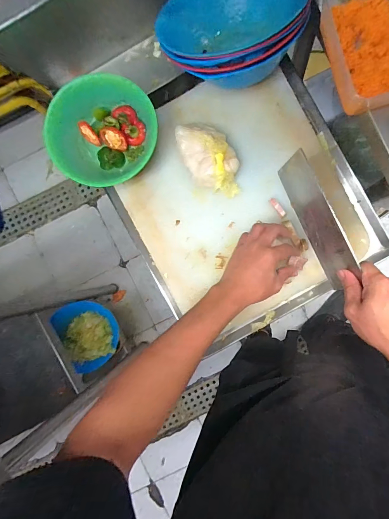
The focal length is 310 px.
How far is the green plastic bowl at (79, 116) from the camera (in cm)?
49.0
